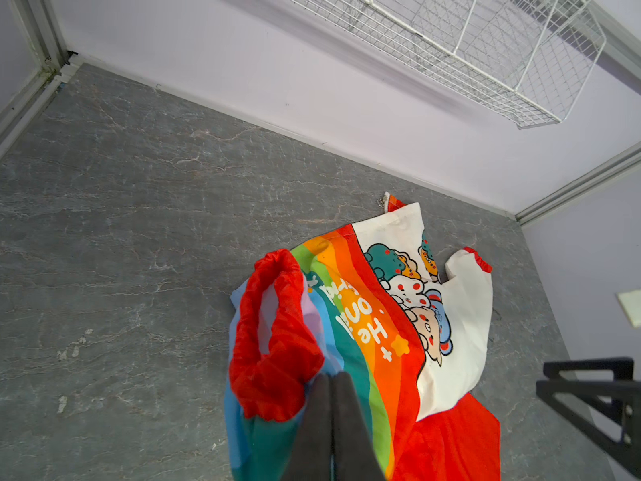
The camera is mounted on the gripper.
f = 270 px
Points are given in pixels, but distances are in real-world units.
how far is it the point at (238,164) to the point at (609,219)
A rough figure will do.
around 0.89m
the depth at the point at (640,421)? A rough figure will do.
around 0.20m
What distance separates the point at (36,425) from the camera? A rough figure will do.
around 0.28m
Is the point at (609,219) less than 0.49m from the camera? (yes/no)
no
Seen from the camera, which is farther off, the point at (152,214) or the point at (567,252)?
the point at (567,252)
